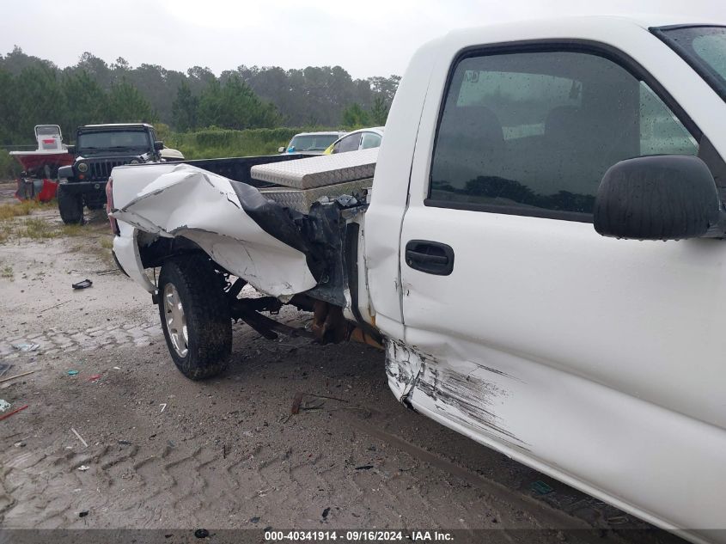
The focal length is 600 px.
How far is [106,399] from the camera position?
12.8 feet

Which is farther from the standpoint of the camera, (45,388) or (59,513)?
(45,388)

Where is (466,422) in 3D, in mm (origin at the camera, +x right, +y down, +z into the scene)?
(391, 570, 2254)

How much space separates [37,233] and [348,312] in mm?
10097

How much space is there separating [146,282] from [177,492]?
1.77 metres

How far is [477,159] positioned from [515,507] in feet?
4.99

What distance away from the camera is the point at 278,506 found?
2699 mm

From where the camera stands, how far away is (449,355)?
2295 millimetres

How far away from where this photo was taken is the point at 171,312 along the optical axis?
13.7ft

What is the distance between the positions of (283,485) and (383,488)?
0.48 m

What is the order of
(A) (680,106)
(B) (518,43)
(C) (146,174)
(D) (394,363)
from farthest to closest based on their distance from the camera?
1. (C) (146,174)
2. (D) (394,363)
3. (B) (518,43)
4. (A) (680,106)

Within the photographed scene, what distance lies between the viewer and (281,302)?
371 centimetres

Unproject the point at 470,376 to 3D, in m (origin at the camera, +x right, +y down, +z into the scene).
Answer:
(0.40, 0.39, 2.24)

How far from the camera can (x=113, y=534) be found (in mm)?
2561

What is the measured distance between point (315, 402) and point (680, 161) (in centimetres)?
278

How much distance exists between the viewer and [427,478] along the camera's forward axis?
113 inches

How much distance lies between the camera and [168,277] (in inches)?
157

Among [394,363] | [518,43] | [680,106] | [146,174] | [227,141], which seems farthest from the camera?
[227,141]

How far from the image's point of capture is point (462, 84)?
2324mm

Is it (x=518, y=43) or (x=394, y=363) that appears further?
(x=394, y=363)

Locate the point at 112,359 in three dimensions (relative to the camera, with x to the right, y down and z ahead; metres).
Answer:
(-1.93, 0.68, 4.59)

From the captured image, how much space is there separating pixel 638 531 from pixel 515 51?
6.42 ft

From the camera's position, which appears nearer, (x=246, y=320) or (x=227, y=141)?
(x=246, y=320)
